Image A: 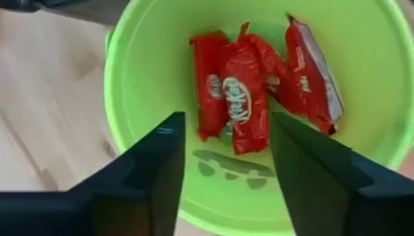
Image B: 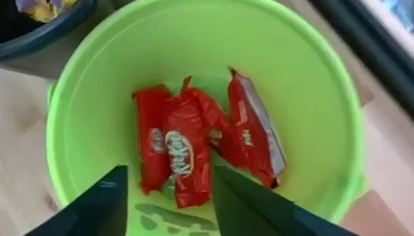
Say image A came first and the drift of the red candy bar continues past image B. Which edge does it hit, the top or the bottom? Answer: the bottom
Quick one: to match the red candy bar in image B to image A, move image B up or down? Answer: up
